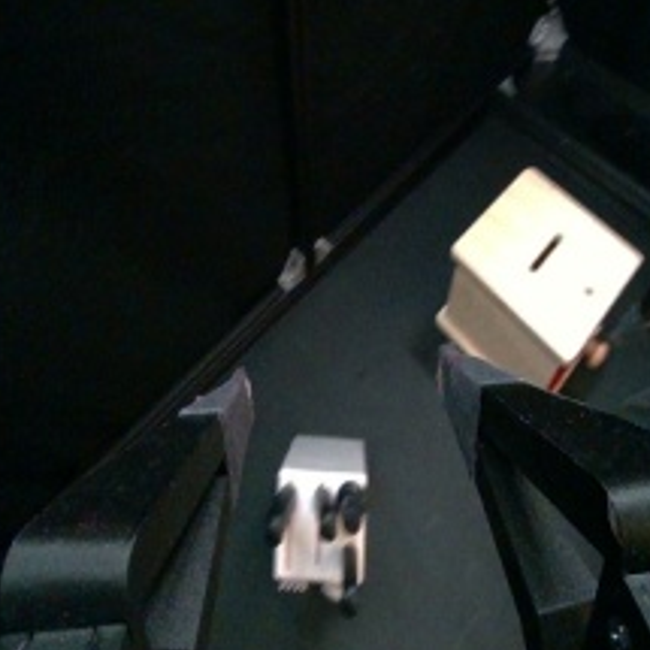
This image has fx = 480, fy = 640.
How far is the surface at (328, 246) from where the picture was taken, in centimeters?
The depth is 63.3 cm.

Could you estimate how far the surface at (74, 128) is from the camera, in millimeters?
The depth is 331 mm.

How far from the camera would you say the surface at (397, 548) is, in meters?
Close to 0.486 m.

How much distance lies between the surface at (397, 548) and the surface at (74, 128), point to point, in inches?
Roughly 15.8 in.

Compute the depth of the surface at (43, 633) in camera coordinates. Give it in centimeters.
Somewhere near 7.1 cm.

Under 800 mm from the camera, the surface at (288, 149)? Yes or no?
yes

